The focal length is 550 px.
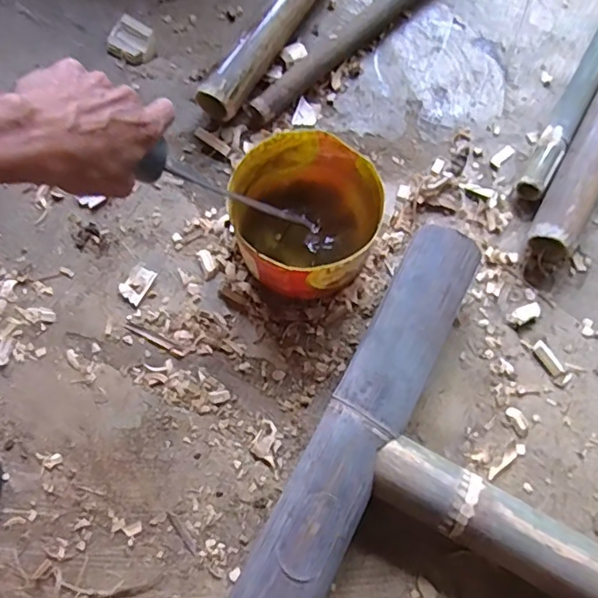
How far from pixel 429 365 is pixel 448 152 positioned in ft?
0.87

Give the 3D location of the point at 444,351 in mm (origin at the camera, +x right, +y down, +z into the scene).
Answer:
(149, 53, 562)

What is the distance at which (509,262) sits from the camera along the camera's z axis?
592 millimetres

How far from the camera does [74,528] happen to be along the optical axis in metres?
0.51

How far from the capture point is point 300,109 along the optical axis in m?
0.64

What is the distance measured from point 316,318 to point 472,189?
229mm

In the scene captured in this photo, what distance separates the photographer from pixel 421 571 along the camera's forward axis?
0.50 meters

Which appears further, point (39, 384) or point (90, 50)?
point (90, 50)

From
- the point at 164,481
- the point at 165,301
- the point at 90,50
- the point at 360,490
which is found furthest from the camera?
the point at 90,50

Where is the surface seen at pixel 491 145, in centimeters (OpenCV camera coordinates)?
(22.1, -17.6, 63.4)

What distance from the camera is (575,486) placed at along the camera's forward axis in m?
0.53

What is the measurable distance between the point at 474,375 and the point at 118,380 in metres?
0.36

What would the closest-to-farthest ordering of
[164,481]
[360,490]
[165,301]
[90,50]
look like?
[360,490] → [164,481] → [165,301] → [90,50]

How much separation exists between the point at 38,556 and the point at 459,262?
471mm

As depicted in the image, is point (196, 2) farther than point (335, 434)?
Yes

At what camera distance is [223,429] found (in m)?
0.54

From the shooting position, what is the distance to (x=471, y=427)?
1.772ft

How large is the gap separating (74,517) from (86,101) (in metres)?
0.38

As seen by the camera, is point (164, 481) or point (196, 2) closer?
point (164, 481)

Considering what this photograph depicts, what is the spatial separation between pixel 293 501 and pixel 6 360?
1.069ft

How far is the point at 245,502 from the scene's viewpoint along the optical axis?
1.700 feet

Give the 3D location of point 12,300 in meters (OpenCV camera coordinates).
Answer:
(-0.299, 0.002, 0.577)

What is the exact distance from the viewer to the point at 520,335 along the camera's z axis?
22.37 inches
